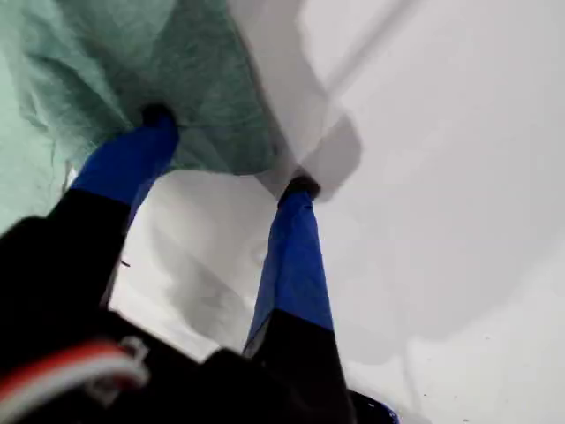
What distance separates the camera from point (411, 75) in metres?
0.146

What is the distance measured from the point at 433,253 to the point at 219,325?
0.159 m

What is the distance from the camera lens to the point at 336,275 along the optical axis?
22.4 centimetres

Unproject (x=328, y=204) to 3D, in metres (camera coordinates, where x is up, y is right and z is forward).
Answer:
(0.004, 0.022, 0.195)

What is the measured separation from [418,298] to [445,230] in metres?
0.049

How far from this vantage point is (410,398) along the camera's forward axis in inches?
11.14

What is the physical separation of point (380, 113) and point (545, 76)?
51mm

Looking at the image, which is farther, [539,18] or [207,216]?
[207,216]

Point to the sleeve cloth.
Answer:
(202, 80)

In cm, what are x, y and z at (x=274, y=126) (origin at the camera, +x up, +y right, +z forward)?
(3.4, -0.2, 17.1)

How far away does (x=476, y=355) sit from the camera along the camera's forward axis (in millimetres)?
234

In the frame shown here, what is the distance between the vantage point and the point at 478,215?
0.175 metres

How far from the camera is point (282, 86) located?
0.160 meters

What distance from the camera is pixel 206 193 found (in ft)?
0.694

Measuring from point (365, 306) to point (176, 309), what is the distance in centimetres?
13.0

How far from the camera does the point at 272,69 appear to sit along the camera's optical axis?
155 mm

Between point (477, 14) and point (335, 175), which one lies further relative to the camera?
point (335, 175)

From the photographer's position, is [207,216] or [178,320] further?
[178,320]
